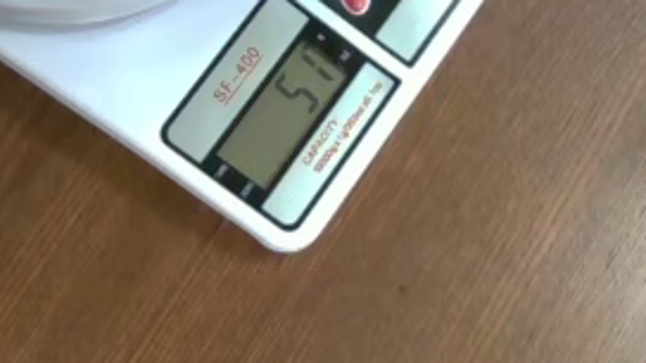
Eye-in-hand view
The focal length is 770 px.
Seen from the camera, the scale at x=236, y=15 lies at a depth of 26.3 cm.
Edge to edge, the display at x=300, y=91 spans 2.0 cm.
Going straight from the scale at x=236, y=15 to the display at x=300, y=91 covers 3.4 cm.
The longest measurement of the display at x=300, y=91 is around 5.0 cm.
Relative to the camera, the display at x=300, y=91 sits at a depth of 26.4 cm.
